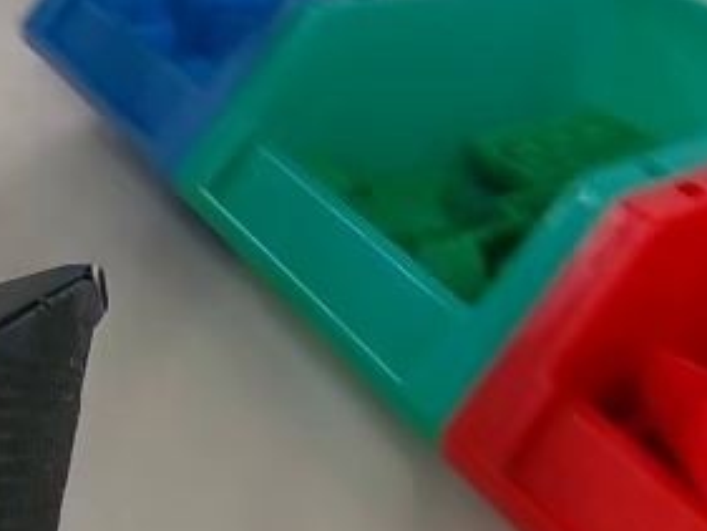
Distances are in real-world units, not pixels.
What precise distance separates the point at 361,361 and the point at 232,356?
0.048 metres

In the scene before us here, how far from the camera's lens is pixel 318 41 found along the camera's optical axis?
0.937ft

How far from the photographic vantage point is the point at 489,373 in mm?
214

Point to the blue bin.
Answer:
(149, 11)

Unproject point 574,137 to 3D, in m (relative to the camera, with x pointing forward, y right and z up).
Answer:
(0.344, 0.078, 0.045)

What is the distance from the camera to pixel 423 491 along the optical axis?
0.232 meters

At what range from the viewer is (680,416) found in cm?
19.8

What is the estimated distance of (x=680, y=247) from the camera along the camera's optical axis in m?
0.214

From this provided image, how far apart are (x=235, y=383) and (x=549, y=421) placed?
0.089m

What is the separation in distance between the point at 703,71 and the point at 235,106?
0.158 meters

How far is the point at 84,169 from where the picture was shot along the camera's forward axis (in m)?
0.347

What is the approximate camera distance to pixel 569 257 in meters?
0.212

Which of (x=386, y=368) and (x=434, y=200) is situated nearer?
(x=386, y=368)

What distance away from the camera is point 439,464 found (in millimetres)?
241

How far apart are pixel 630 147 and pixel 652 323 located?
137 millimetres

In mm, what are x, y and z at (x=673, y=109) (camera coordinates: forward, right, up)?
(337, 111, 54)

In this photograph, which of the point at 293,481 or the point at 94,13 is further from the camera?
the point at 94,13
